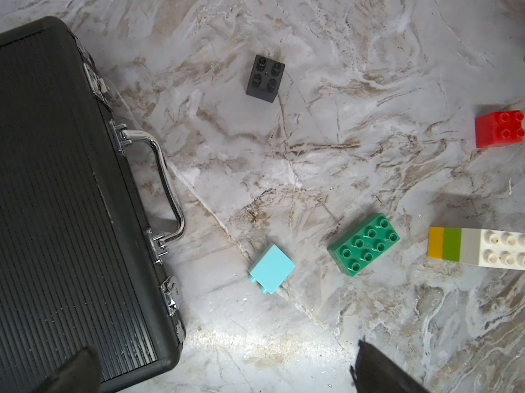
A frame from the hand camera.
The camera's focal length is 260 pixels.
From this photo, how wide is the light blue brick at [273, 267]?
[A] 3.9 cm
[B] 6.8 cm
[A] 3.9 cm
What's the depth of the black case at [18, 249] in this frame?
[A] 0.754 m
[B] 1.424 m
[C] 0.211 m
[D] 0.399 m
[C] 0.211 m
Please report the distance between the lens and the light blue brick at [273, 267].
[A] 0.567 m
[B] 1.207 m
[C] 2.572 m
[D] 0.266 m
[D] 0.266 m
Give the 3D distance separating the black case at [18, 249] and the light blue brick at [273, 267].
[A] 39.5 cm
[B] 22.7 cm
[B] 22.7 cm
